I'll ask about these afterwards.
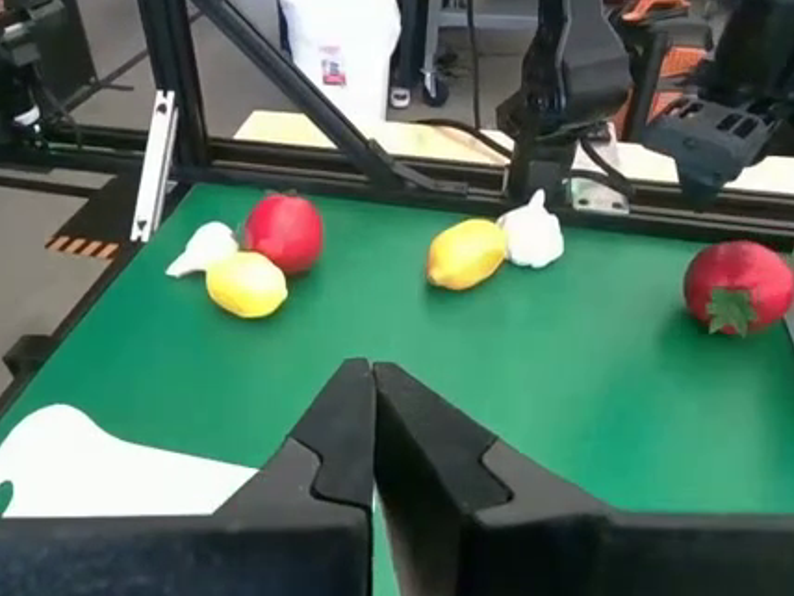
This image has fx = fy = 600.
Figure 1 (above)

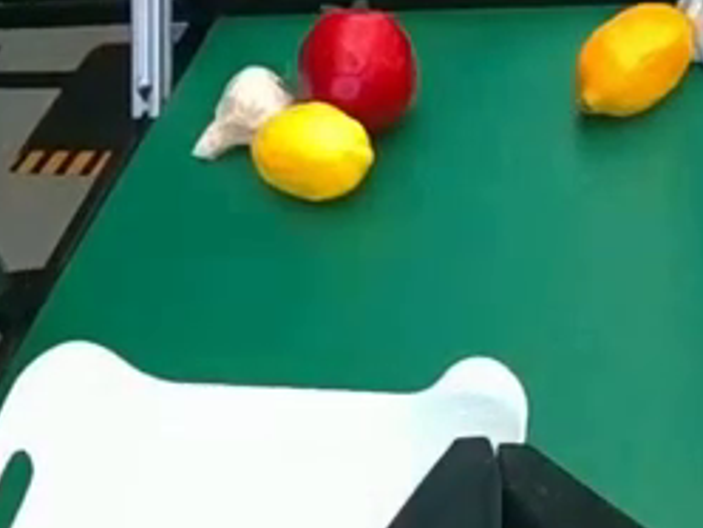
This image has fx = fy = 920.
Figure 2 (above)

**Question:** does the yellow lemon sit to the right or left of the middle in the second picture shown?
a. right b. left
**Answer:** a. right

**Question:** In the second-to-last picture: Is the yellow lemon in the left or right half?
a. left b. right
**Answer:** a. left

